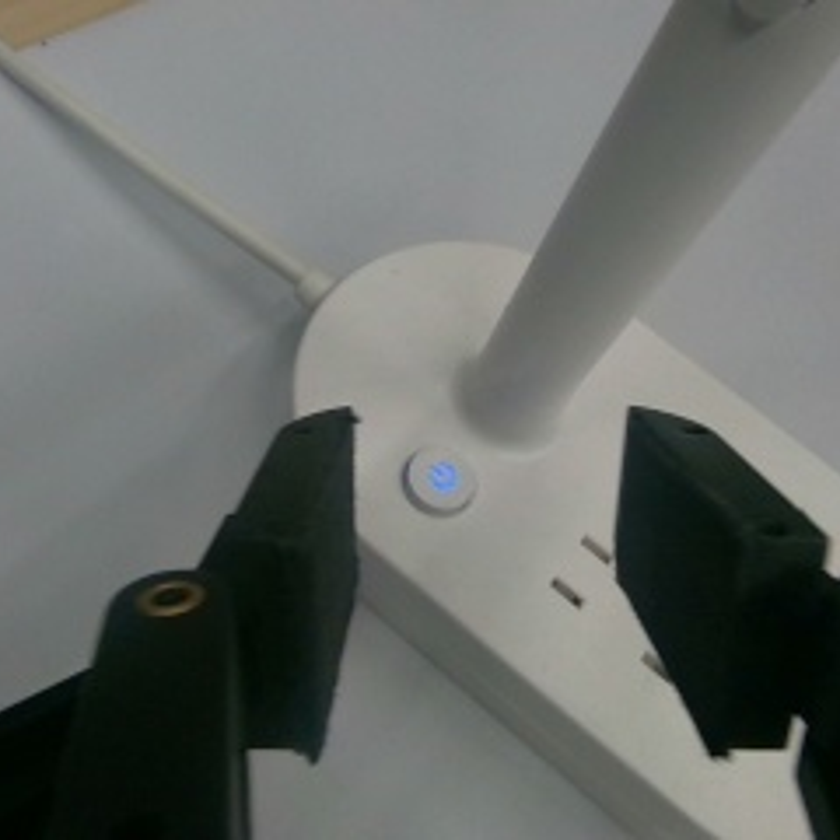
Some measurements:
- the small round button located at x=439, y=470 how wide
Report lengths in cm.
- Probably around 1.6 centimetres.
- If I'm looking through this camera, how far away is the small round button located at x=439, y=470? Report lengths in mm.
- Depth: 166 millimetres.
